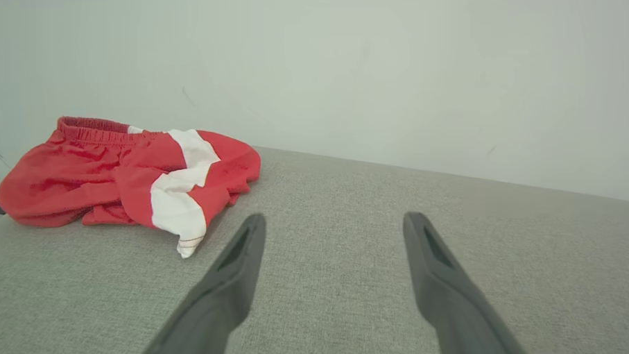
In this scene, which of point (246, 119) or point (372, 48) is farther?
point (246, 119)

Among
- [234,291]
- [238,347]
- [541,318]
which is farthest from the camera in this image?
[541,318]

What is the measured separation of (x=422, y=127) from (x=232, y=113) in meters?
0.36

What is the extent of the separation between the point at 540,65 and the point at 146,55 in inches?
27.52

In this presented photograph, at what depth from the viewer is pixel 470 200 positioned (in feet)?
1.28

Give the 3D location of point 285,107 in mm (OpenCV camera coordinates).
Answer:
(-54, -131, 656)

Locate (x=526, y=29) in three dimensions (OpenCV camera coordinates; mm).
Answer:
(347, -242, 553)

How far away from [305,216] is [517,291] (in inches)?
7.72

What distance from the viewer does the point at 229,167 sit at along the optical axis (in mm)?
375

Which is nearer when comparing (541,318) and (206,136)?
(541,318)

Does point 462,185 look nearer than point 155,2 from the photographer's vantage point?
Yes

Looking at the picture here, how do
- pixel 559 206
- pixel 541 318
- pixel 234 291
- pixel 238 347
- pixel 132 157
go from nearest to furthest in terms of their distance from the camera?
1. pixel 234 291
2. pixel 238 347
3. pixel 541 318
4. pixel 132 157
5. pixel 559 206

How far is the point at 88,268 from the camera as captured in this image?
0.844ft

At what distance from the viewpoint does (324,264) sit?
0.27 metres

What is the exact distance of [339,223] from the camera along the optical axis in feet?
1.05

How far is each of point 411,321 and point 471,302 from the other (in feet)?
0.57

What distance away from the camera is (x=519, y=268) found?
10.99 inches

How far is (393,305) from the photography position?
9.30 inches

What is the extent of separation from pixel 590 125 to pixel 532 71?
6.15 inches

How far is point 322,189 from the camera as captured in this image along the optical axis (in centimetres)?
38.1

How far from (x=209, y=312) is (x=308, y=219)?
255mm

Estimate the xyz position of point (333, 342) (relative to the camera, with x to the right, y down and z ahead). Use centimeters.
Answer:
(1.2, 10.8, 20.9)

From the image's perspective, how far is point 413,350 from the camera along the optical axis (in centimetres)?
20.7
